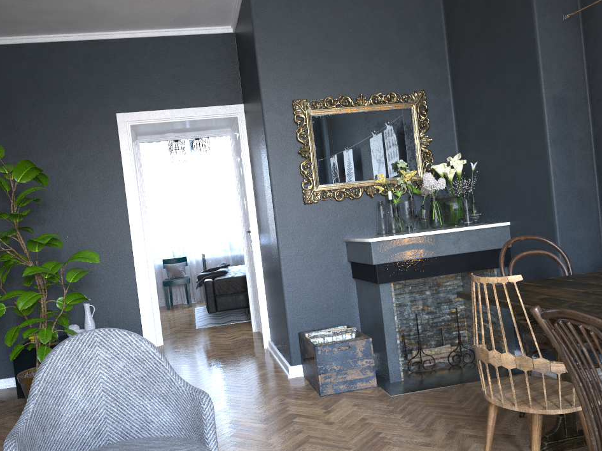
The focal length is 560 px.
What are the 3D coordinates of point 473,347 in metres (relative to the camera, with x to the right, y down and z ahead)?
(1.31, 0.93, 4.30)

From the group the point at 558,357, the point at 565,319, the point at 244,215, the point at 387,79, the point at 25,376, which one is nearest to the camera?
the point at 565,319

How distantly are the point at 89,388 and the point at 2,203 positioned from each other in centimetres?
346

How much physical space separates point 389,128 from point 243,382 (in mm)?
2193

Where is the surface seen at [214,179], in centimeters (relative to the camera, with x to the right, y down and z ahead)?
(-148, -80, 971)

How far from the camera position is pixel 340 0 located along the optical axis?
4.28 metres

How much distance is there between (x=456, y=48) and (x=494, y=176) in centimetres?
107

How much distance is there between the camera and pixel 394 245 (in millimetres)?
3686

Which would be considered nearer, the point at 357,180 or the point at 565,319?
the point at 565,319

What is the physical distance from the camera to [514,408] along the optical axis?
203 centimetres

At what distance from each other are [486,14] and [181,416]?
10.7ft

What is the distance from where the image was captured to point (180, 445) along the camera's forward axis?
1.88 m

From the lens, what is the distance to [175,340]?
6158 mm

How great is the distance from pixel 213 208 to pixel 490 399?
7906mm

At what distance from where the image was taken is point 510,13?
11.8ft

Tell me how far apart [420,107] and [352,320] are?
171 cm

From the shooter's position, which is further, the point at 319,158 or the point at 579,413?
the point at 319,158

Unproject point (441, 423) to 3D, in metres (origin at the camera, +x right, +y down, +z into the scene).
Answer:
(0.73, 1.03, 2.92)

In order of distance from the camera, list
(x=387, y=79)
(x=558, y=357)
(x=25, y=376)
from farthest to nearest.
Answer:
(x=387, y=79), (x=25, y=376), (x=558, y=357)

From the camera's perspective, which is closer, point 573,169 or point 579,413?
point 579,413

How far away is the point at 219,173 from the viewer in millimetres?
9732

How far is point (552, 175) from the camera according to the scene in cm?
336

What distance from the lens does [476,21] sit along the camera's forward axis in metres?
3.99
